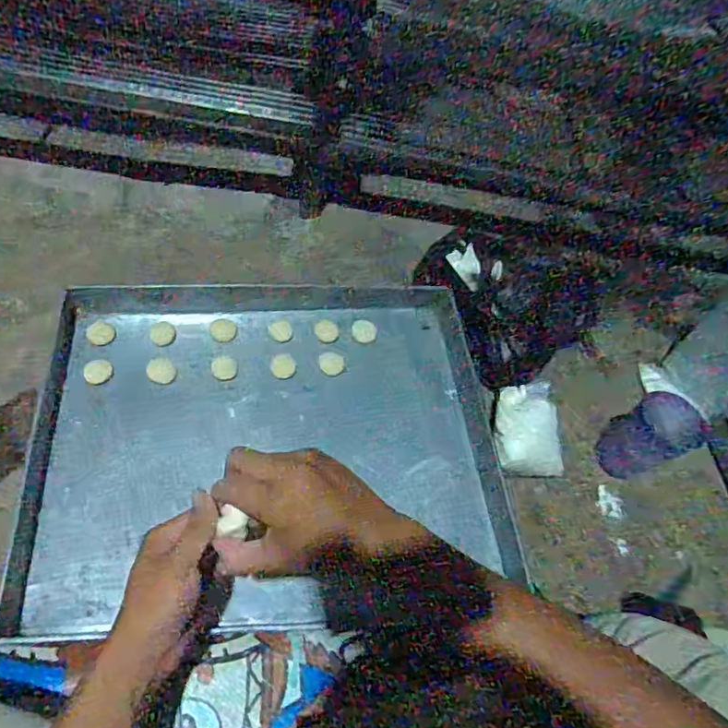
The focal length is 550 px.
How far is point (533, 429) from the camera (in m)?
0.65
